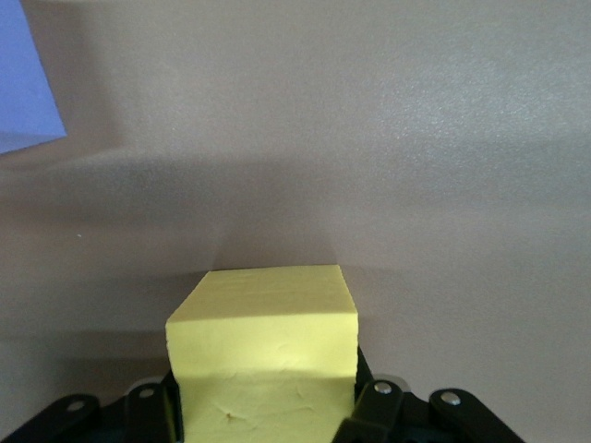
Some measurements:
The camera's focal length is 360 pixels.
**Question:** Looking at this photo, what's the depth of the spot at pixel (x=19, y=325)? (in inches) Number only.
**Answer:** 7.2

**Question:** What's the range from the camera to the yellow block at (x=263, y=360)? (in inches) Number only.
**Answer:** 4.6

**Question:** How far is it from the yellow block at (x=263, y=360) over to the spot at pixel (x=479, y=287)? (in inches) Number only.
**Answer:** 4.4

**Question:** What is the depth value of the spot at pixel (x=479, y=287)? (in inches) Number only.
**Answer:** 6.7

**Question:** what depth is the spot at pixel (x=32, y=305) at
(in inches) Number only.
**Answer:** 7.1

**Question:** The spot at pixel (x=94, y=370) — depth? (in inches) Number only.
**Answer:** 7.3

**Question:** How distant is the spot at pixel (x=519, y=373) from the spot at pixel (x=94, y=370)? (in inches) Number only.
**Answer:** 8.6

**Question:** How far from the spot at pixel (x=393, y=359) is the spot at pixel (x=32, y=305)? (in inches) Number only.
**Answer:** 7.3

